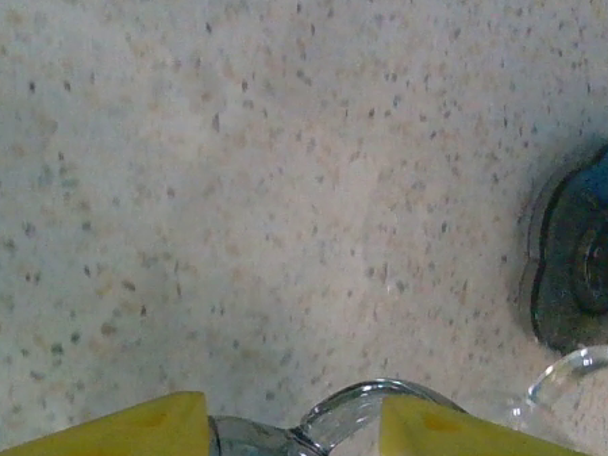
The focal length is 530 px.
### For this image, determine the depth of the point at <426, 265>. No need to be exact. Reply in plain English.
Estimated at 18 centimeters.

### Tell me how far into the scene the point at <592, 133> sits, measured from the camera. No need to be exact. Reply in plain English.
Maybe 22 centimeters.

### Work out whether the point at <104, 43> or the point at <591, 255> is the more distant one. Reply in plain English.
The point at <591, 255> lies farther out.

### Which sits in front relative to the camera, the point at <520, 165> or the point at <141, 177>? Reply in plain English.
The point at <141, 177> is nearer.

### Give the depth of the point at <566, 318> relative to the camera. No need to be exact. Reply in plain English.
21 centimeters, roughly.

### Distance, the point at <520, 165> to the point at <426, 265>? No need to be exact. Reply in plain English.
They're about 6 centimeters apart.

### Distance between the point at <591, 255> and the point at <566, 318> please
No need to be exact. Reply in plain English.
3 centimeters

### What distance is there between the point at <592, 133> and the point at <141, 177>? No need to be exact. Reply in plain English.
Best guess: 19 centimeters.

